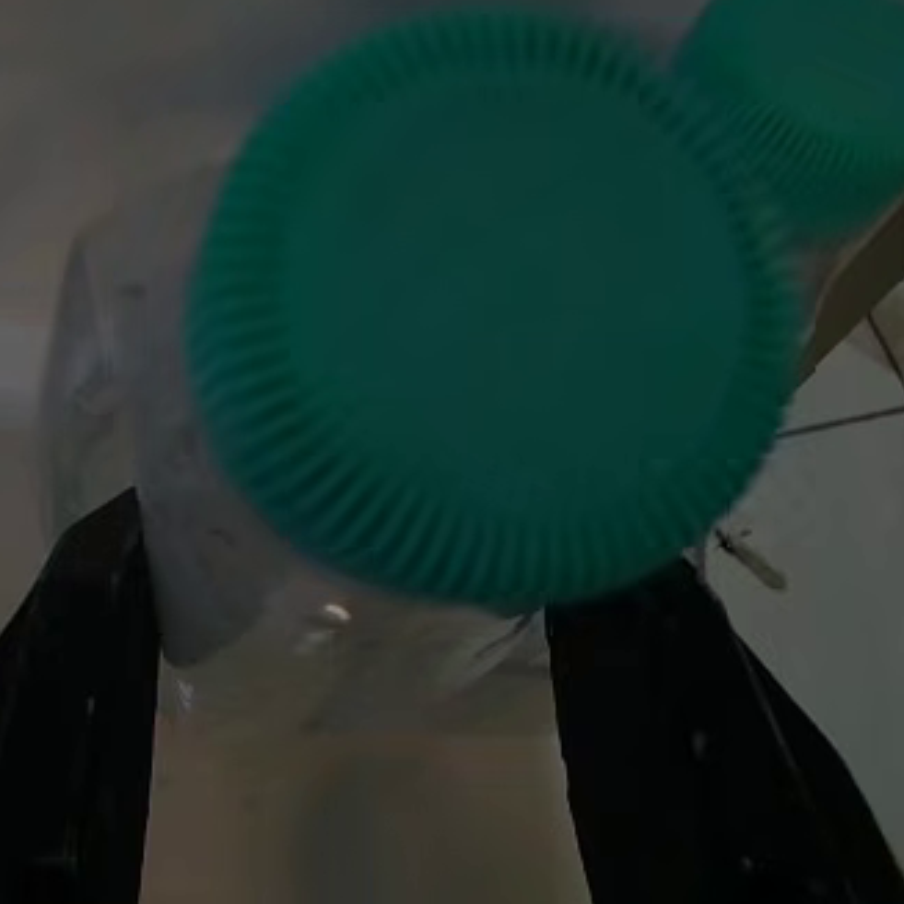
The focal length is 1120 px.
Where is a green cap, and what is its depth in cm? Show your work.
Pixel: (496, 319)
Edge pixels: (268, 117), (708, 521)
Apparent span = √((708 − 268)² + (521 − 117)²) = 597 px
Actual span ≈ 3.5 cm
Distance = focal length × actual span ÷ apparent span = 1120 × 3.5 ÷ 597 = 6.6 cm
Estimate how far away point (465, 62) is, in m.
0.065
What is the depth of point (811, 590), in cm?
67.7
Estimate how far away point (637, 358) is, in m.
0.062
